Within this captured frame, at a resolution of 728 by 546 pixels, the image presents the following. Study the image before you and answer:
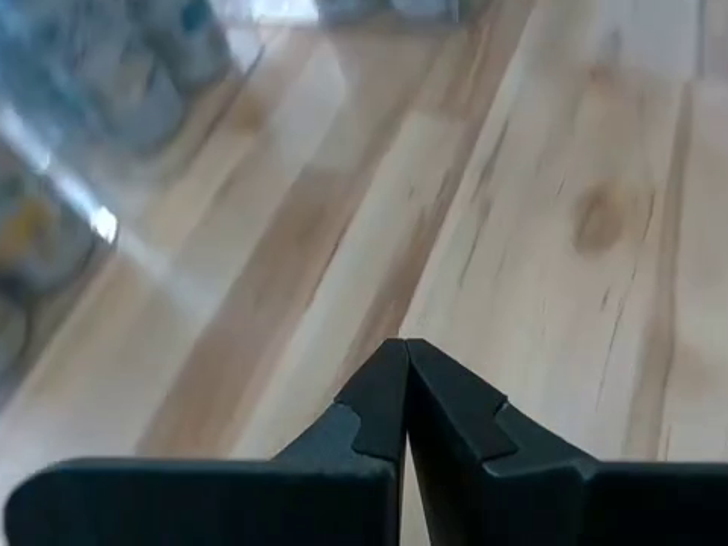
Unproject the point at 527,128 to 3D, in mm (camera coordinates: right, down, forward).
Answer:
(83, -73, 249)

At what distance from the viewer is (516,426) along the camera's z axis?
0.217ft

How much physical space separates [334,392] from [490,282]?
0.256ft

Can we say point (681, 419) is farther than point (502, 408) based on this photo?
Yes

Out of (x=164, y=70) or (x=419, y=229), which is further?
(x=164, y=70)

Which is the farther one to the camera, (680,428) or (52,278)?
(52,278)

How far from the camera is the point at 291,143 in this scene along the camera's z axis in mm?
284

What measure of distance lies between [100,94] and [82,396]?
6.23 inches

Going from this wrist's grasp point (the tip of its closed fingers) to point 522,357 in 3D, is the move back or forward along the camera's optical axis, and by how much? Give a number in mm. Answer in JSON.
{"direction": "forward", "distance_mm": 74}

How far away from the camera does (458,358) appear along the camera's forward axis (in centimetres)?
18.9

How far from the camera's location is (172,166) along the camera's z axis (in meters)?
0.298

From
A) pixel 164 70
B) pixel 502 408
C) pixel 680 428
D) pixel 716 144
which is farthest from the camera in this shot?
pixel 164 70

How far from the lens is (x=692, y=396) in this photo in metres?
0.162

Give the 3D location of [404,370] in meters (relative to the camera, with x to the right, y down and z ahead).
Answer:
(0.007, 0.017, 0.087)

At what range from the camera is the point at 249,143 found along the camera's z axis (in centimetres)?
29.3

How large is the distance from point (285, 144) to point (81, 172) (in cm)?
14.1

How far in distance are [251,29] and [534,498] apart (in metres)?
0.396

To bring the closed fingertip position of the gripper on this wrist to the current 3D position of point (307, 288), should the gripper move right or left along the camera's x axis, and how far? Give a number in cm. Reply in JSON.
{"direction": "left", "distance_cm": 3.6}

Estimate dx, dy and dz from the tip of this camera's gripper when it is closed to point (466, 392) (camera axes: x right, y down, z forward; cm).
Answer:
(0.6, -0.1, -3.2)

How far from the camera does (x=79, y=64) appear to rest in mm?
249

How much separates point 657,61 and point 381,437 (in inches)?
10.82

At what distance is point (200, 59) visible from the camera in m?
0.321

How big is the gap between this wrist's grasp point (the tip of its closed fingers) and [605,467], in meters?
0.074

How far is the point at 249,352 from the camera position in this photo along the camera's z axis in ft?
0.696

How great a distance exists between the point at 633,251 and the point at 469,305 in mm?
69

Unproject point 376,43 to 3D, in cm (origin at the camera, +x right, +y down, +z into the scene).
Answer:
(0.8, -15.0, 32.1)

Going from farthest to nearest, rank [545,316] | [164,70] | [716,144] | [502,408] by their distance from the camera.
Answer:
1. [164,70]
2. [716,144]
3. [545,316]
4. [502,408]
